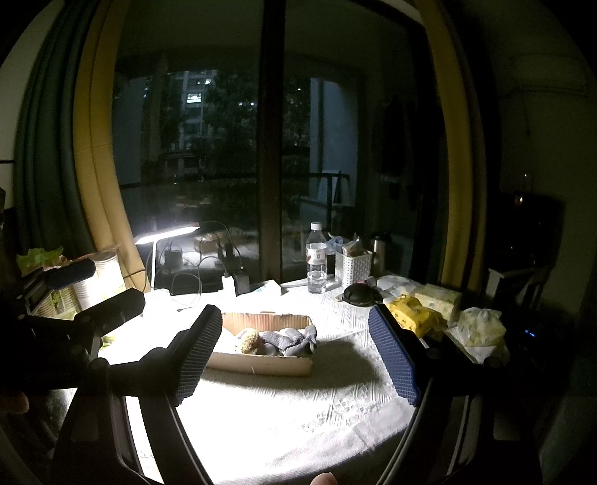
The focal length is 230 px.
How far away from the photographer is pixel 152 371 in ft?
0.199

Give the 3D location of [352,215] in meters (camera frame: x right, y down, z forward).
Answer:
(0.235, -0.117, 0.923)

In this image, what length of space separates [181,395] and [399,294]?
2.185 feet

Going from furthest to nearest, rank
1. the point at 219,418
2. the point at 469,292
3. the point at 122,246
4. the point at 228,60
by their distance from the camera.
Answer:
the point at 469,292 > the point at 228,60 > the point at 122,246 > the point at 219,418

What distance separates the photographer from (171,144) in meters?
0.622

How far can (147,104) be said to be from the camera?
54.3 cm

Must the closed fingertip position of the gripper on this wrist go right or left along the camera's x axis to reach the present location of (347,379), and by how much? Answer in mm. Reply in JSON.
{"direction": "right", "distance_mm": 100}

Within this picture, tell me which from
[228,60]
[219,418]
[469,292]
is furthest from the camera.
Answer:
[469,292]

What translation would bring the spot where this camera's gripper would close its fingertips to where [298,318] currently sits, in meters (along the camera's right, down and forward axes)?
(0.007, 0.129, 0.364)

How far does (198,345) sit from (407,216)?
1.202 m

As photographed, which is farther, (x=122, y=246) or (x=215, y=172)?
(x=215, y=172)

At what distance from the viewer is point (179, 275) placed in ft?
2.107

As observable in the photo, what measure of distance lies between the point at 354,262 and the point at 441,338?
363 millimetres

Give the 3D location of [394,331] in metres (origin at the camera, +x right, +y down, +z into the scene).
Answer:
(0.045, 0.040, 0.091)

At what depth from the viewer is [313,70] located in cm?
70.7

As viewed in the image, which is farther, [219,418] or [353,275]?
[353,275]

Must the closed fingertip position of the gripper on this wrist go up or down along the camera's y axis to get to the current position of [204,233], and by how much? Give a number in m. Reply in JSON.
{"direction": "up", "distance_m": 0.067}

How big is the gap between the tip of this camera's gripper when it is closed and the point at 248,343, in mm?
324

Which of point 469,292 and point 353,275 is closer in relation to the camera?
point 353,275

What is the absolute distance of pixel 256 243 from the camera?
79.6cm

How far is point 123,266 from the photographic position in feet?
1.839

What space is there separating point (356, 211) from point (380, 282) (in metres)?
0.338

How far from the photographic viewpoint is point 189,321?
21.51 inches

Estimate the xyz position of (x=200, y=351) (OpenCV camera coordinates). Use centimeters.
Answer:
(-4.0, 4.6, 8.5)

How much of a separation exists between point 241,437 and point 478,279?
114.8cm

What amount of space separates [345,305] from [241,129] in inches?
26.25

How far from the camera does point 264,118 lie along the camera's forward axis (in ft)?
2.227
